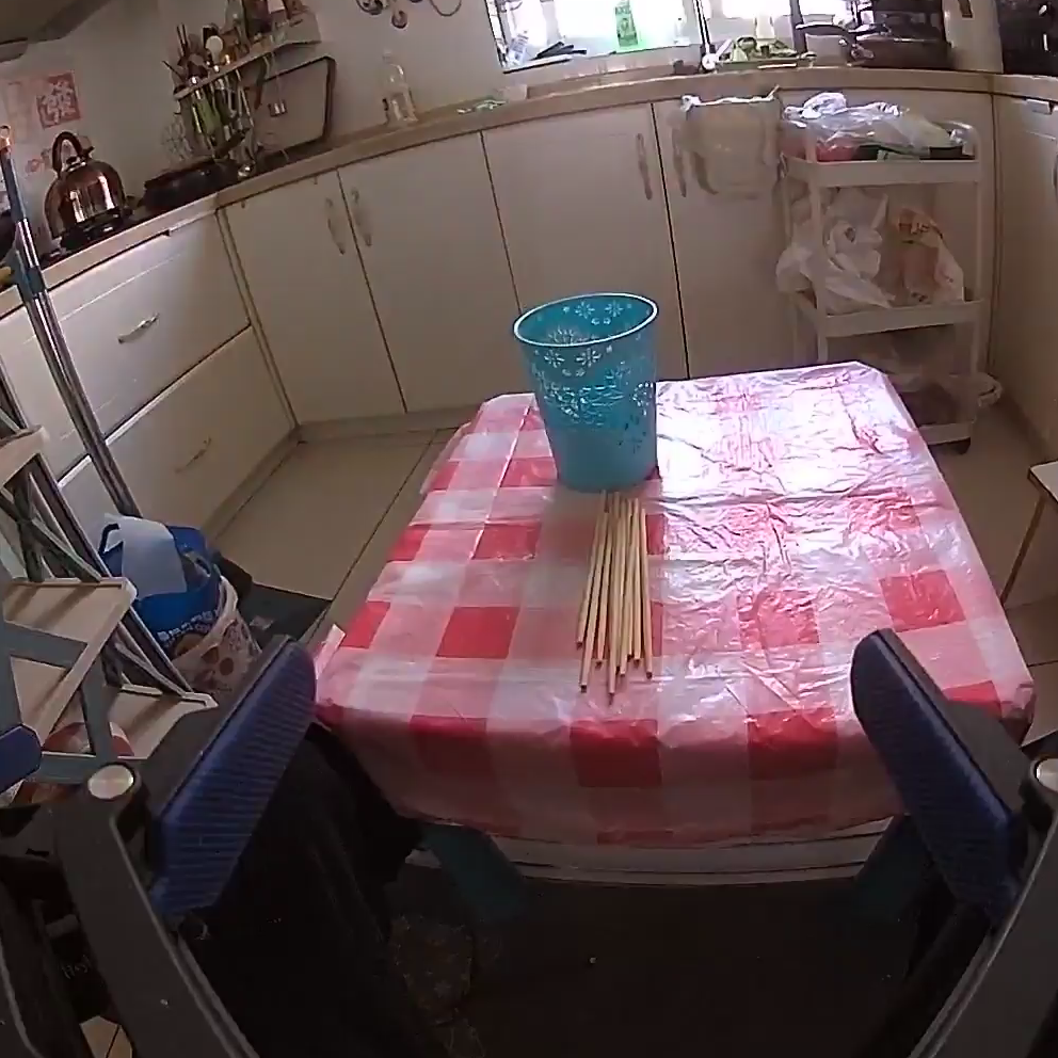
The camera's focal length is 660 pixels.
Which of the teal basket @ x=587, y=349 or the kettle @ x=83, y=205 is the shorter distance from the camera? Reply in plain English.
Answer:
For the teal basket @ x=587, y=349 versus the kettle @ x=83, y=205, closer to the camera is the teal basket.
how wide would u say the teal basket @ x=587, y=349 is
Reply in plain English.
Answer:
The teal basket @ x=587, y=349 is roughly 10.8 cm across.
How long is the teal basket @ x=587, y=349 physically? Reply in plain English.
Answer:
The object referred to as the teal basket @ x=587, y=349 is roughly 19.3 cm long.
